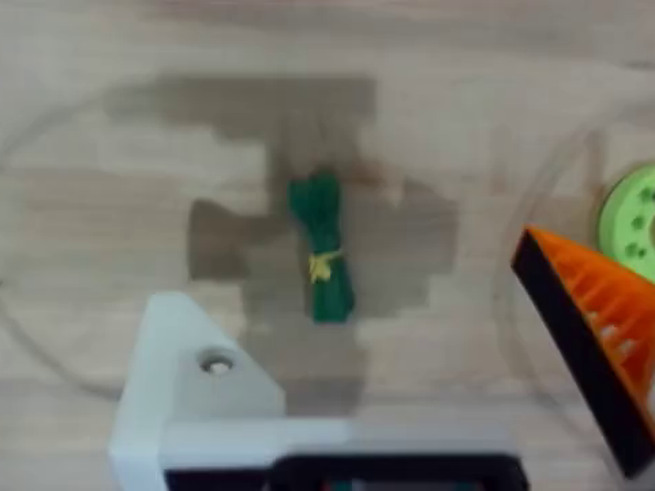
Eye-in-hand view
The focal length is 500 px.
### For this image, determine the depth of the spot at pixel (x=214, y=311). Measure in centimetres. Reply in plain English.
Measured from the camera, the spot at pixel (x=214, y=311) is 33.9 cm away.

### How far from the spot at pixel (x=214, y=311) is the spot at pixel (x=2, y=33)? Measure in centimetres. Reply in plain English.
The real-world distance between the spot at pixel (x=2, y=33) and the spot at pixel (x=214, y=311) is approximately 22.6 cm.

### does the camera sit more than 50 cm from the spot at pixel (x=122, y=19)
No

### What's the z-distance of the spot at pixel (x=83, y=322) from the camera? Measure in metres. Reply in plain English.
Seen from the camera, the spot at pixel (x=83, y=322) lies at a depth of 0.322 m.

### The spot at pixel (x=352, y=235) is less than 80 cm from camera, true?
Yes

